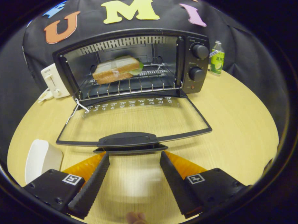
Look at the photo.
camera range to the sandwich @ column 116, row 72 = 7.4 inches
camera range to the toaster oven @ column 132, row 64 = 7.4 inches
camera range to the point at column 119, row 193 = 3.8 inches
camera range to the point at column 180, row 68 = 7.7 inches
camera range to the point at column 127, row 180 = 4.4 inches
camera range to the point at column 56, row 134 = 6.7 inches
the point at column 163, row 114 distance from viewpoint = 8.2 inches
